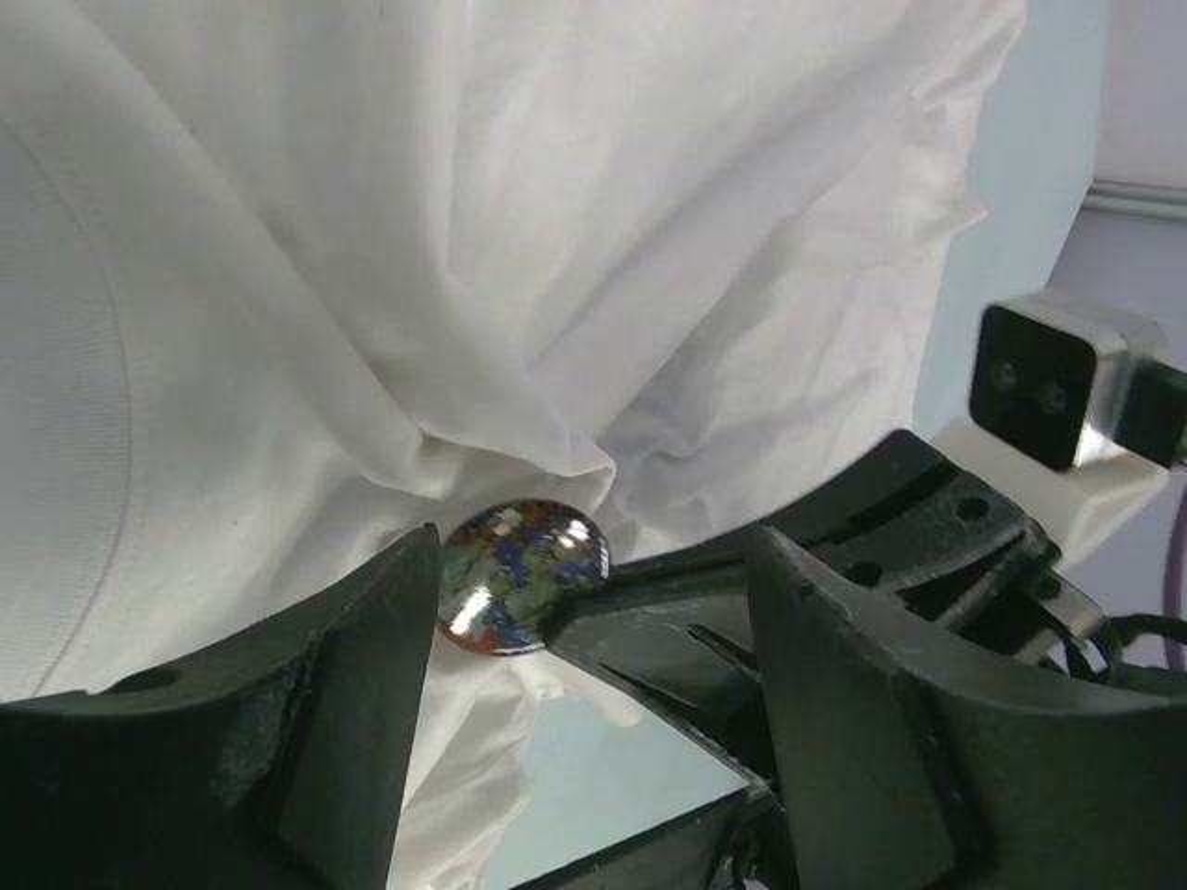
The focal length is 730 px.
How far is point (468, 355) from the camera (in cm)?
15.9
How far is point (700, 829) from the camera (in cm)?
49.5
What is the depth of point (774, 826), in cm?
59.3
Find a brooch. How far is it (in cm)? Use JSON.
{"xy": [523, 575], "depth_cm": 17.1}
